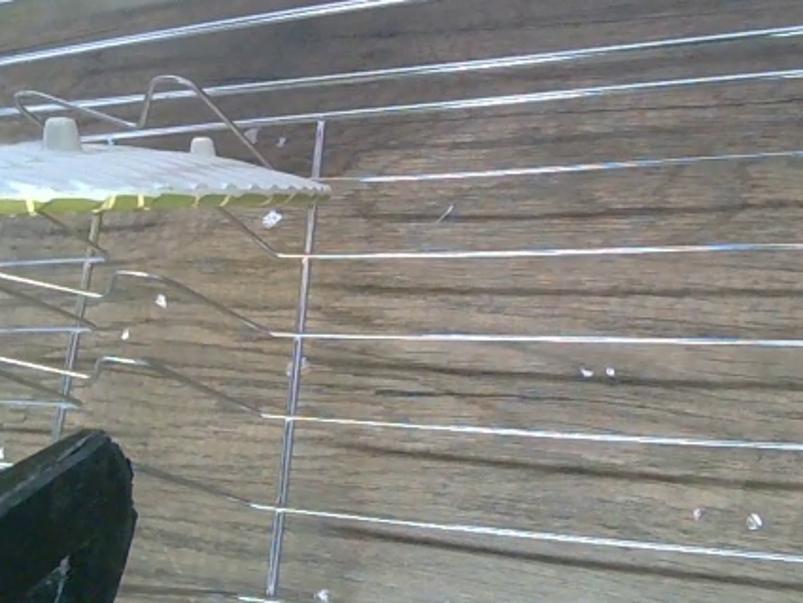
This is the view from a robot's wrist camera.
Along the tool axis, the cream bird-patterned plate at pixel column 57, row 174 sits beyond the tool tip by 3.2 inches.
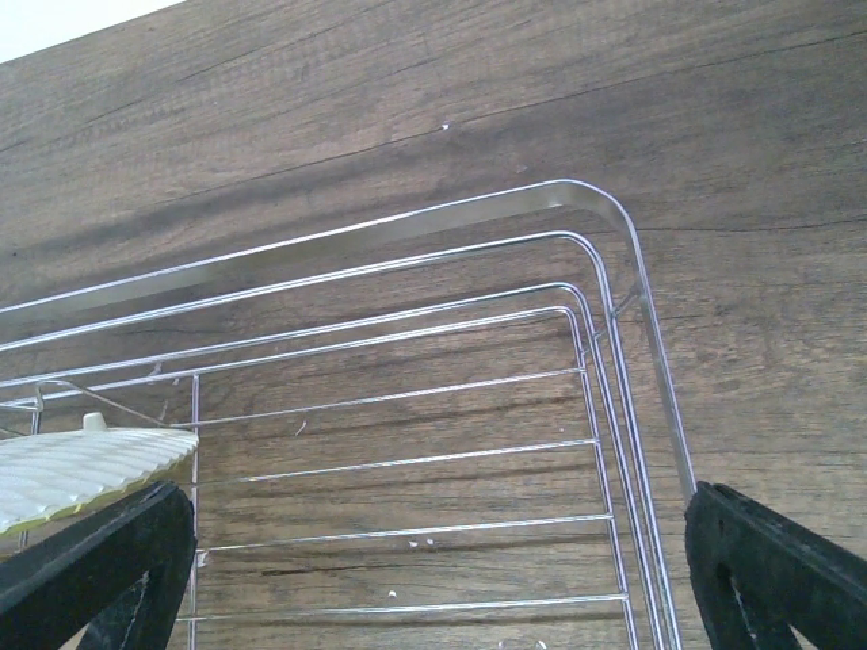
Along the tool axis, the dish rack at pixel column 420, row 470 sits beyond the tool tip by 5.2 inches.
